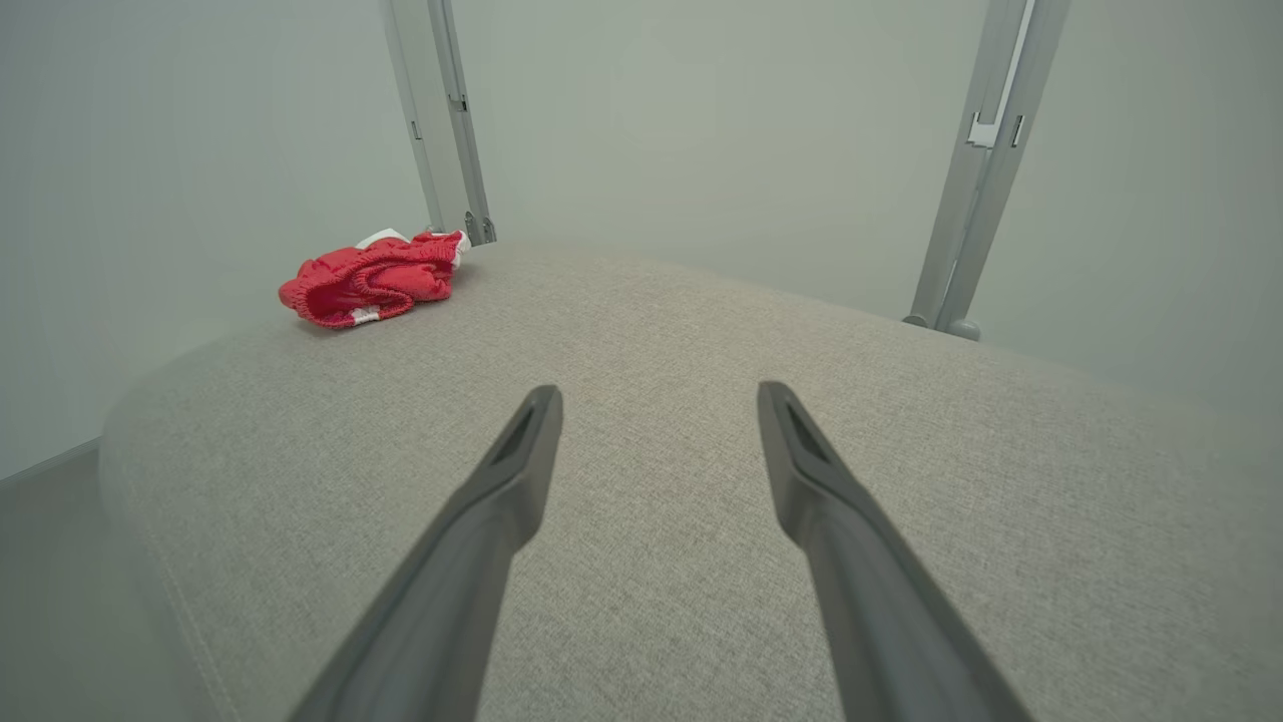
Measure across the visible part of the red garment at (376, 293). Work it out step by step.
Actual span ~ 6.6 cm
Opposite edges: (366, 249), (383, 318)
Span in pixels = sqrt((383 - 366)**2 + (318 - 249)**2) = 71 px
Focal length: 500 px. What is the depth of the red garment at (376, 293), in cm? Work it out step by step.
Depth = focal length * actual span / span in pixels = 500 * 6.6 / 71 = 46.5 cm
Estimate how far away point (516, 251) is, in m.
0.621
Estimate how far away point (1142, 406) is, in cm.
31.6
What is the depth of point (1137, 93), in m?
0.481
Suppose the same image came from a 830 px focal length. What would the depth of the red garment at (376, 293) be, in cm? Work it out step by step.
Depth = focal length * actual span / span in pixels = 830 * 6.6 / 71 = 77.2 cm
